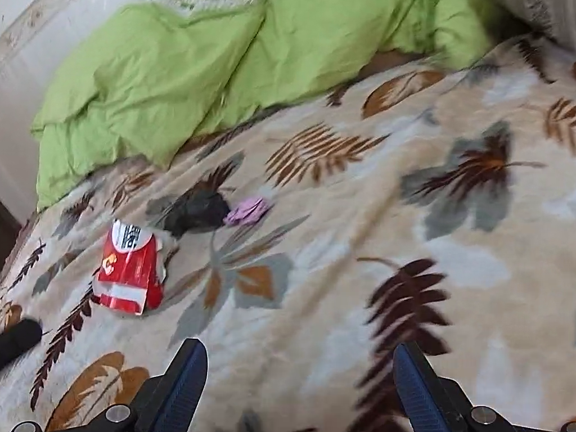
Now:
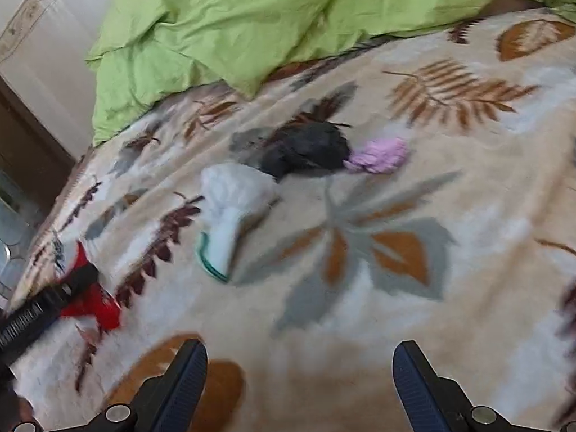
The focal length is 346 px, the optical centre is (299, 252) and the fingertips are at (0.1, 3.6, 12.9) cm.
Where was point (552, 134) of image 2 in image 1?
[380, 175]
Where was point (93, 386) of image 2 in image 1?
[45, 403]
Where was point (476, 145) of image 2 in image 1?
[323, 193]
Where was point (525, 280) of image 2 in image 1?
[342, 287]
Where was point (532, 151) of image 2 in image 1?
[363, 191]
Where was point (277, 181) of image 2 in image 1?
[177, 237]
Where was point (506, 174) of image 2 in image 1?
[341, 212]
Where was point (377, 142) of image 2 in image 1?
[246, 201]
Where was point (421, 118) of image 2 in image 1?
[286, 177]
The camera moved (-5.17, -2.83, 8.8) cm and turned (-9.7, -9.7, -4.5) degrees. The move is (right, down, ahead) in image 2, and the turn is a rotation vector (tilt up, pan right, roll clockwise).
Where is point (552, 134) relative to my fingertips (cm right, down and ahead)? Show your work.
Same point in image 1: (380, 175)
Lens distortion: too large to triangulate
Estimated depth ≈ 19.6 cm
Right of the camera ≈ 18.9 cm
Down from the camera ≈ -8.9 cm
Offset = (right, down, depth) − fingertips = (18.9, -8.9, 19.6) − (0.1, 3.6, 12.9) = (18.8, -12.5, 6.7) cm
Between the fingers? no
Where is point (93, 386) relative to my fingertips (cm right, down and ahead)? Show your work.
Same point in image 1: (45, 403)
Lens distortion: too large to triangulate
Estimated depth ≈ 25.3 cm
Right of the camera ≈ -18.4 cm
Down from the camera ≈ 12.0 cm
Offset = (right, down, depth) − fingertips = (-18.4, 12.0, 25.3) − (0.1, 3.6, 12.9) = (-18.5, 8.4, 12.4) cm
Between the fingers? no
